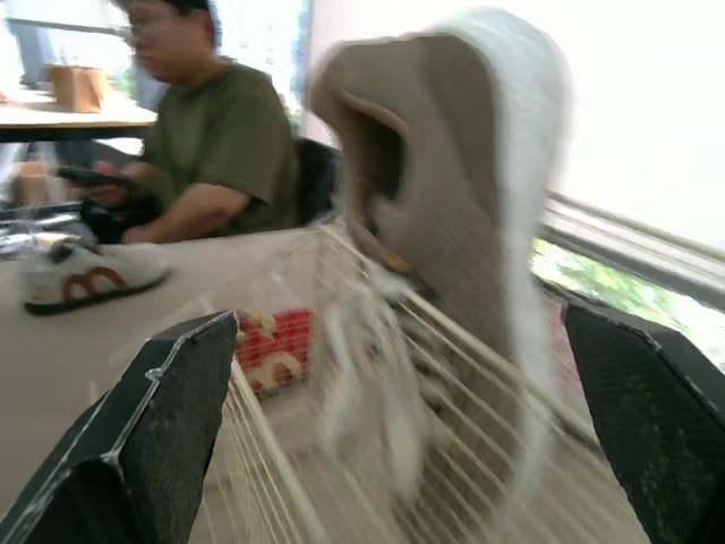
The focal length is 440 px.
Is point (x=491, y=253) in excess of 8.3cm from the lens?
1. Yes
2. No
1.
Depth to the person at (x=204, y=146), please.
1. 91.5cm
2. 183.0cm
1.
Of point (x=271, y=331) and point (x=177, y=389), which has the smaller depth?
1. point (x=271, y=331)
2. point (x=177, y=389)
2.
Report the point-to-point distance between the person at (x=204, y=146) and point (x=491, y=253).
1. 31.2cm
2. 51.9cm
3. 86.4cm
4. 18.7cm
3.
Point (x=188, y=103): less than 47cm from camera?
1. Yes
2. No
2.
